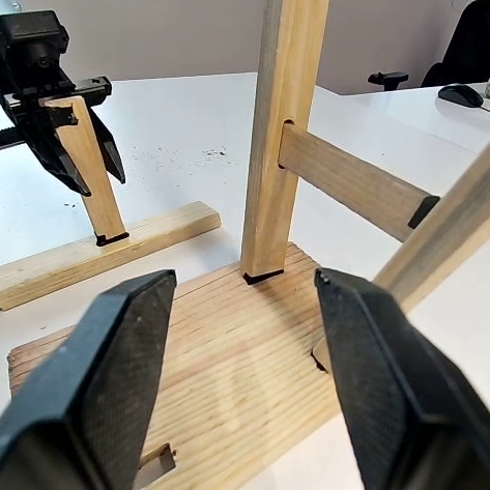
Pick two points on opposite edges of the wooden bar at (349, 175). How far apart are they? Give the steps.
Actual size ≈ 2.4 cm
Opposite edges: (337, 200), (358, 158)
Apparent size = √((358 − 337)² + (200 − 158)²) = 47 px
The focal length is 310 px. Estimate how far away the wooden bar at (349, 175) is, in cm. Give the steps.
Distance from the camera = focal length × actual size ÷ apparent size = 310 × 2.4 ÷ 47 = 15.8 cm
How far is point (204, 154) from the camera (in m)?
0.457
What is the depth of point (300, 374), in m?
0.196
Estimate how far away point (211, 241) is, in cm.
31.7
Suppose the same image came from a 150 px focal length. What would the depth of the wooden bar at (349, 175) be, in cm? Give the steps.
Distance from the camera = focal length × actual size ÷ apparent size = 150 × 2.4 ÷ 47 = 7.7 cm
